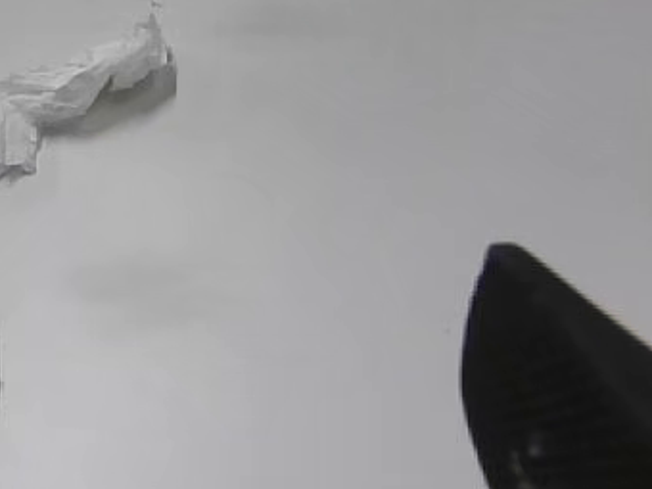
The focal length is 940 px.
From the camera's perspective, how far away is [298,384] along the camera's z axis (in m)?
0.342

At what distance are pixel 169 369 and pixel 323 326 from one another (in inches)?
2.29

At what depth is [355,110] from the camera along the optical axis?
411 millimetres

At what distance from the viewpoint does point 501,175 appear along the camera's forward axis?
39.7 centimetres

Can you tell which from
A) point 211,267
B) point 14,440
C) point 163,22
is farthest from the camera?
point 163,22

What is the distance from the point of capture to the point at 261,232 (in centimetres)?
37.5

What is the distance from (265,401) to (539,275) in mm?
234

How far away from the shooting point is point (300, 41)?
432 millimetres

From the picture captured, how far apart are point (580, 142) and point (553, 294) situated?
0.314m

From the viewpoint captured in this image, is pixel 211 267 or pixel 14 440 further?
pixel 211 267

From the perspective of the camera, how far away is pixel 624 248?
1.250 feet

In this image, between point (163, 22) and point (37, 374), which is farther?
point (163, 22)

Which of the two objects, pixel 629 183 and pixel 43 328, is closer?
pixel 43 328

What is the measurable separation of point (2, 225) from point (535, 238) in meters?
0.211

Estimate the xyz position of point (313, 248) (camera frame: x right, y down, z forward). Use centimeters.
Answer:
(-0.5, 0.1, 37.2)

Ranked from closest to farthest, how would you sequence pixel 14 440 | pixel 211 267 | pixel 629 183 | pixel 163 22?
1. pixel 14 440
2. pixel 211 267
3. pixel 629 183
4. pixel 163 22

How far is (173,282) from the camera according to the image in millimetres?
360

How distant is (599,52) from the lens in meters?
0.438

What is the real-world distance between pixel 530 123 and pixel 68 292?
20.7 cm

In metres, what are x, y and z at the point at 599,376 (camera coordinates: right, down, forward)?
(0.025, 0.012, 0.093)

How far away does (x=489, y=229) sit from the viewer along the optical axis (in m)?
0.382

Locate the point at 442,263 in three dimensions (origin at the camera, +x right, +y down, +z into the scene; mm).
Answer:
(44, 7, 372)

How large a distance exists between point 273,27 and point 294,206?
102mm
